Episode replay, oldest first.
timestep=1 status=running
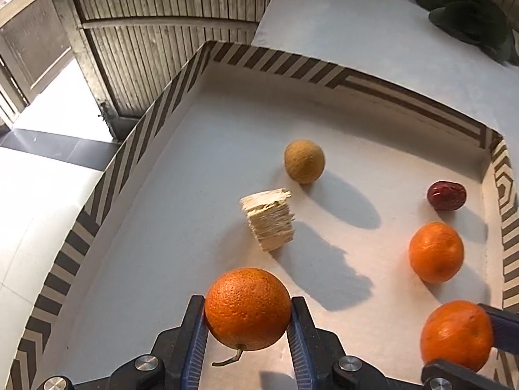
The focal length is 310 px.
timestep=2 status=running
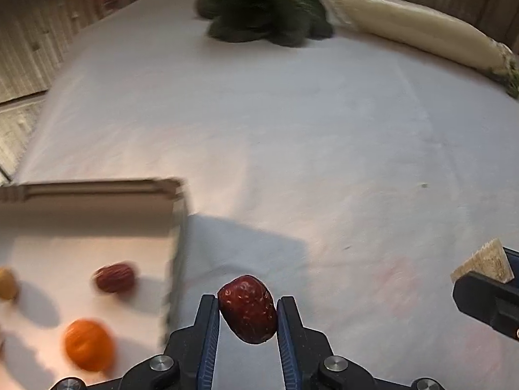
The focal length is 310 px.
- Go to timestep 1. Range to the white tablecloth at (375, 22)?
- 0.267 metres
